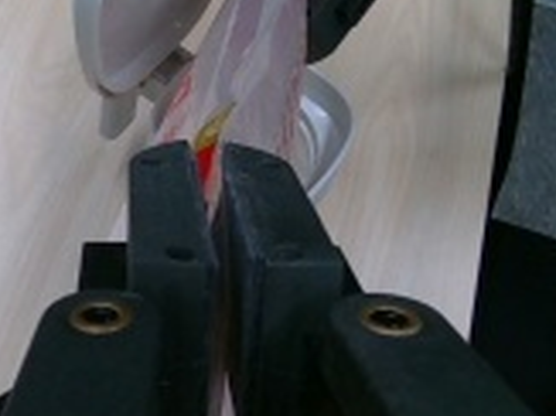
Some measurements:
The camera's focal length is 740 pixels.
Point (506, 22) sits 487 millimeters from the camera.
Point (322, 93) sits 319 millimeters from the camera.
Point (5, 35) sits 416 millimeters from the camera.
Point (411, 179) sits 425 millimeters from the camera.
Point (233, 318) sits 97 millimeters from the camera.
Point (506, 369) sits 481 millimeters from the camera.
